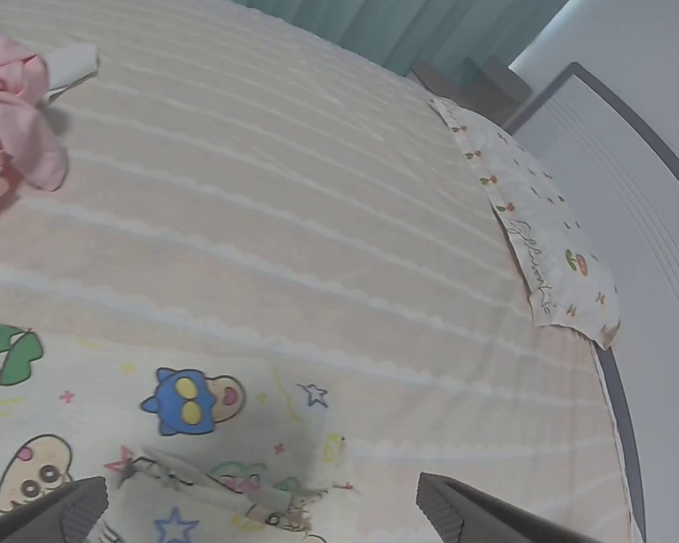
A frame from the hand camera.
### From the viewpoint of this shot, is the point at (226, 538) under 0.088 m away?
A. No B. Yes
A. No

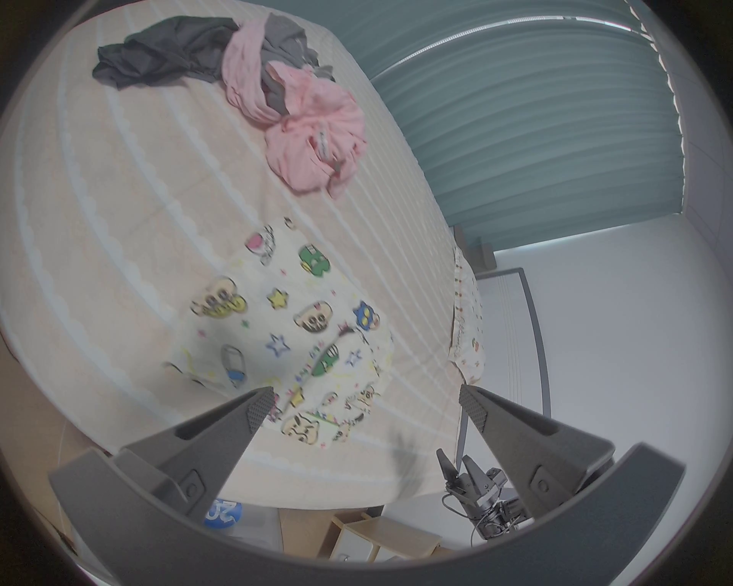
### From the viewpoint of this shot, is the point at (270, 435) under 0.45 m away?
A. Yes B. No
A. Yes

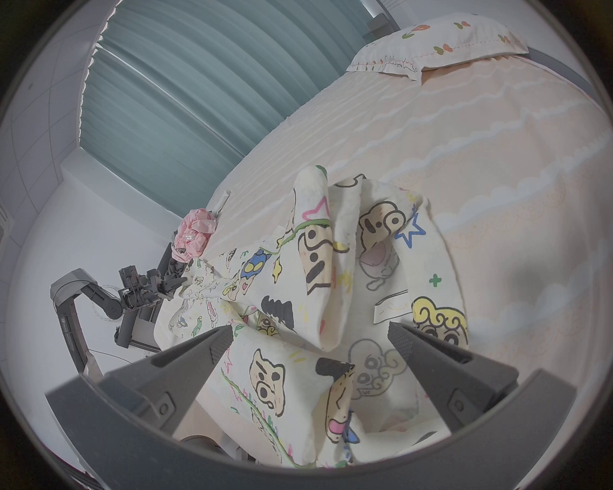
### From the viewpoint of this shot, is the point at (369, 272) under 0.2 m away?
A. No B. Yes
B. Yes

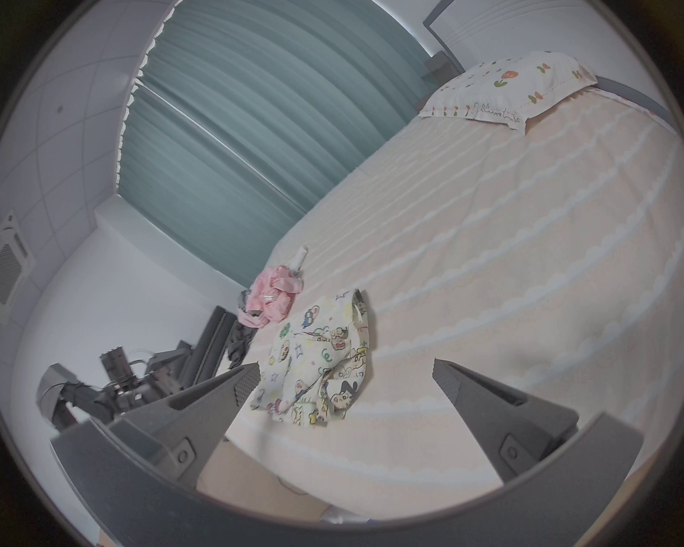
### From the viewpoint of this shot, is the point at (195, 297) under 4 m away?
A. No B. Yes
B. Yes

